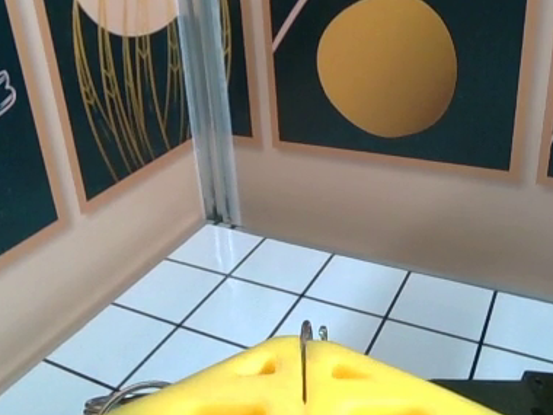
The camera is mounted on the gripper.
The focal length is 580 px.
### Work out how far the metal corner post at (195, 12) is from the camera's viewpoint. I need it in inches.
Around 29.5 inches.

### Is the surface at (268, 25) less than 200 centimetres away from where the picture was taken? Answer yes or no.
Yes

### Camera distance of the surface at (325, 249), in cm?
Close to 75.7 centimetres.

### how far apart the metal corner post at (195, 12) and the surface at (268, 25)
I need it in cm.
The distance is about 10.0 centimetres.

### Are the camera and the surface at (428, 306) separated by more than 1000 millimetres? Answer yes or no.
No

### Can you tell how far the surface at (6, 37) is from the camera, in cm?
53.4 centimetres, roughly.

